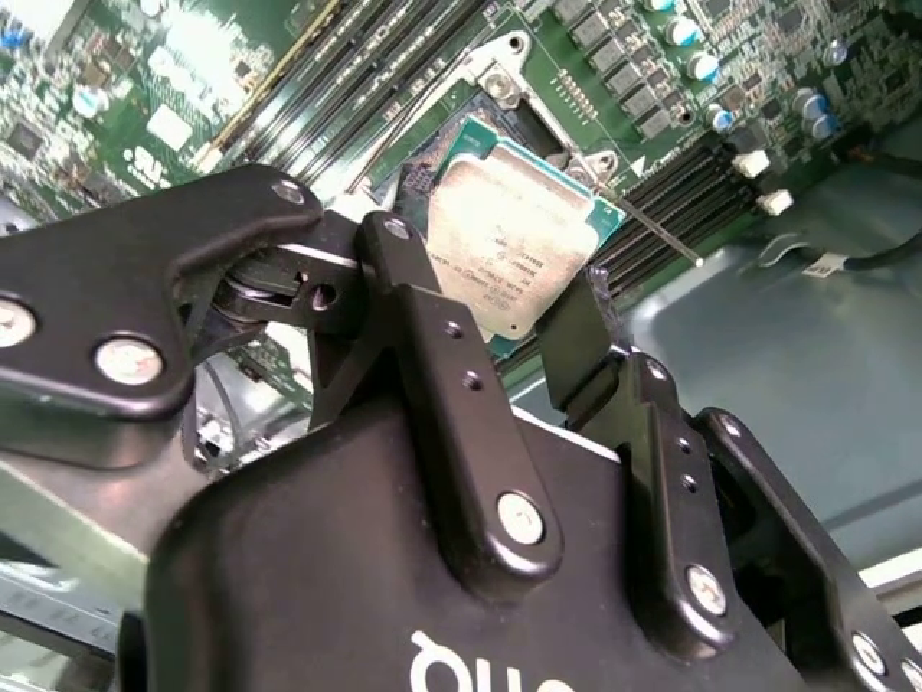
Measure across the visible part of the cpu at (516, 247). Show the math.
True span ≈ 4.4 cm
Endpoints: (432, 191), (569, 282)
Span in pixels = √((569 - 432)² + (282 - 191)²) = 164 px
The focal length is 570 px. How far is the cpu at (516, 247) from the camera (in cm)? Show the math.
Depth = focal length · true span / span in pixels = 570 · 4.4 / 164 = 15.3 cm
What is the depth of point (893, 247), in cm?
18.7
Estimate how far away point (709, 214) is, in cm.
23.3
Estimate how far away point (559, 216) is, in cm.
14.3
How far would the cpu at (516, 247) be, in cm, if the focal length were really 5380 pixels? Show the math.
Depth = focal length · true span / span in pixels = 5380 · 4.4 / 164 = 144.3 cm
